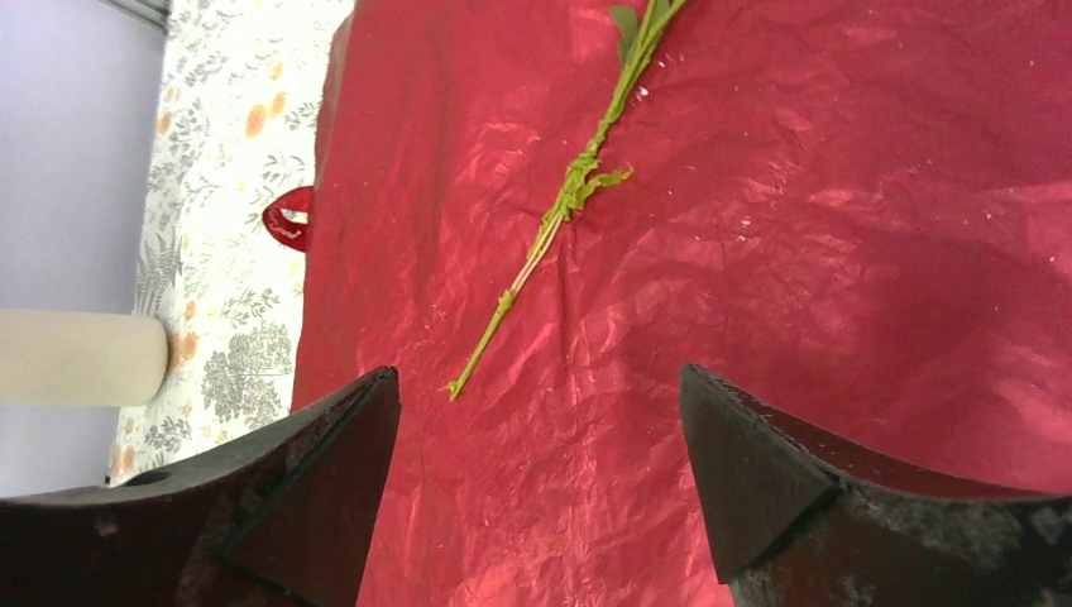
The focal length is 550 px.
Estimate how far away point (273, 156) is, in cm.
52.2
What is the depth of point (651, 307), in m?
0.285
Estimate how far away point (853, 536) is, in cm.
6.5
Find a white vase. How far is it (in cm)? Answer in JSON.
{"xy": [84, 359], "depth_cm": 52.1}
